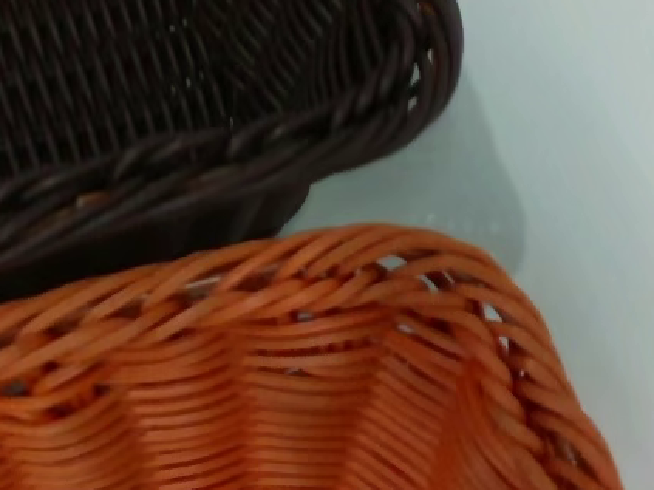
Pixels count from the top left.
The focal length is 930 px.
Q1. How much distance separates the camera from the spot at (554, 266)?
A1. Approx. 28 centimeters.

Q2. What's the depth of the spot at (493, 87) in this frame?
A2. Approx. 30 centimeters.

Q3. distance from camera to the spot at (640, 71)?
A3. Approx. 30 centimeters.

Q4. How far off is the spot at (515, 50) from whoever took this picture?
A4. Approx. 30 centimeters.

